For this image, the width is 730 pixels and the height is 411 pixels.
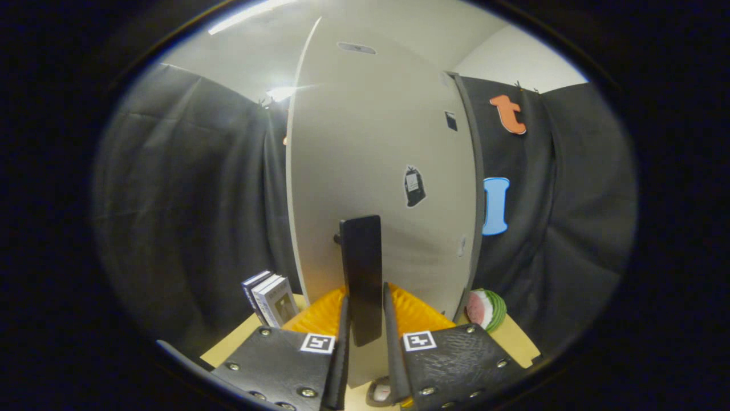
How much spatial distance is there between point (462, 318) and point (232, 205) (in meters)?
1.18

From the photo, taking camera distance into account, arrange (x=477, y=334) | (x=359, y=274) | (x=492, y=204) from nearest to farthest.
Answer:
(x=477, y=334) < (x=359, y=274) < (x=492, y=204)

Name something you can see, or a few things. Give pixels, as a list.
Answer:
- cabinet door (382, 171)

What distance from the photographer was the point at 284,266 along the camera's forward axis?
898mm

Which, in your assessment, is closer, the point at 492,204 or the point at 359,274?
the point at 359,274

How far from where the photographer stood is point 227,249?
0.67m

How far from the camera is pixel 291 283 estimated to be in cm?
90.1

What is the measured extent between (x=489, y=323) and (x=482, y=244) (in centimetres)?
42.0

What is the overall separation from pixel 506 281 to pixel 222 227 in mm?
1452

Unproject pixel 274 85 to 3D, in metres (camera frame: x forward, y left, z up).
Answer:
(0.862, 0.665, 1.013)

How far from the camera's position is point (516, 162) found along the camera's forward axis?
62.5cm

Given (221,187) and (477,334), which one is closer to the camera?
(477,334)

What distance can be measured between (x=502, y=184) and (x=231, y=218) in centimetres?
125.1

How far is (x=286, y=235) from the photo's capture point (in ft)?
2.85

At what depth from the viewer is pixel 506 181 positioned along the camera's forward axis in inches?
25.94

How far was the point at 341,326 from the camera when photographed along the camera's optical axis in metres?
0.09

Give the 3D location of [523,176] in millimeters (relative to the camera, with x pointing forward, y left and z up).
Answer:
(630, -706, 191)

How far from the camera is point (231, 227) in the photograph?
706mm
